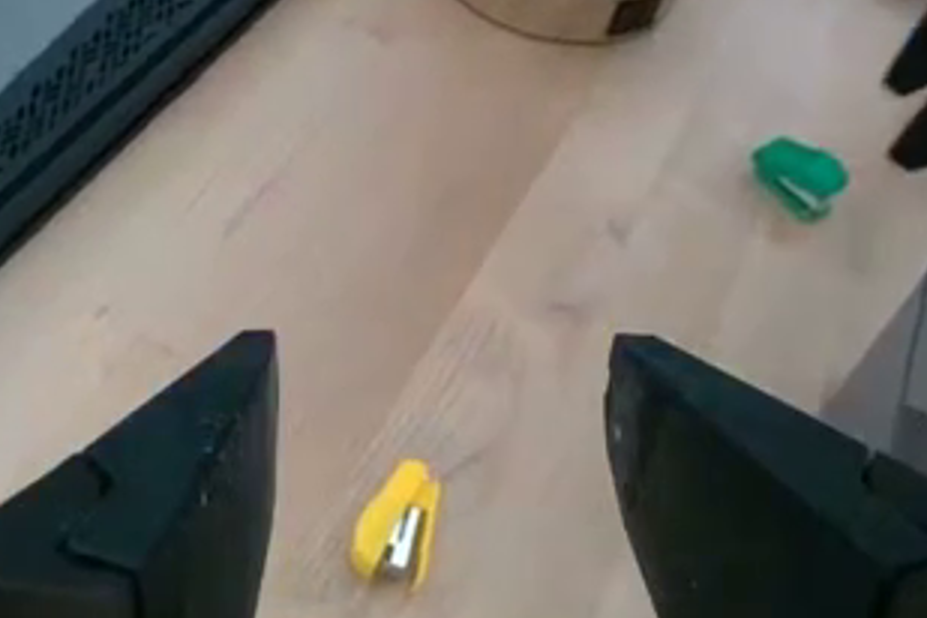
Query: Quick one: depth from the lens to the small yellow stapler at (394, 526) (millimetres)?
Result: about 316 mm
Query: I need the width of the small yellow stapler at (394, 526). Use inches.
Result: about 1.0 in
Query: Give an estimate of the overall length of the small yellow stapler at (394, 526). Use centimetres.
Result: about 3.9 cm
